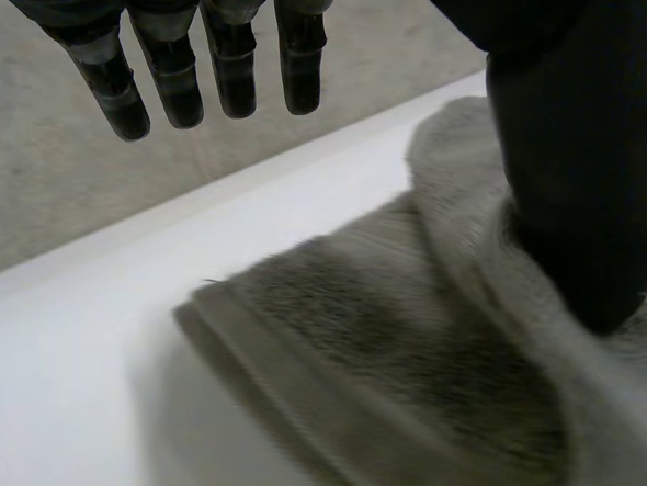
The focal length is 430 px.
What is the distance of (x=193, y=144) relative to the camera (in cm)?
58.9

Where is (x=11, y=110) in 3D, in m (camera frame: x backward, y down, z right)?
(-0.480, -0.151, -0.355)

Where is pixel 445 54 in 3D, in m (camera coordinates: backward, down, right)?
(-0.778, -0.338, 0.219)

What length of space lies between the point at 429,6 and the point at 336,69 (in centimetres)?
21.9

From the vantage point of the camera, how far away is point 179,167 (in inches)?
23.02

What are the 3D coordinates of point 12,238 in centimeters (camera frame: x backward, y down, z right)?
(-50.3, -0.5, -37.2)

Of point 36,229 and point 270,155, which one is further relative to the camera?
point 270,155

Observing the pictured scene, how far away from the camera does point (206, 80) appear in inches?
22.84

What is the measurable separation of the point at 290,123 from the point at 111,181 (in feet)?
0.876

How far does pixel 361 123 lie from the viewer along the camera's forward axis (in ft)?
2.266

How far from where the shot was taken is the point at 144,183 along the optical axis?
1.856 ft

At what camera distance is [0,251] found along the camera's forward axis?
19.63 inches

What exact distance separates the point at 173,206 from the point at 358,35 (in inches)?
15.70

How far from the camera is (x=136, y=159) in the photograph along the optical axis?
0.555m

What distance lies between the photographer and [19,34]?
0.471m

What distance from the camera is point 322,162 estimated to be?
53.1cm

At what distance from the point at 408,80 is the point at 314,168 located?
1.118 feet

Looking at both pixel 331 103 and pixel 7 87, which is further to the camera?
pixel 331 103

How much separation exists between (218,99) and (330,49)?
0.197m

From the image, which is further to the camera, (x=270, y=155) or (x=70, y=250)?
(x=270, y=155)

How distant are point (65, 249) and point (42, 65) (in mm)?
213
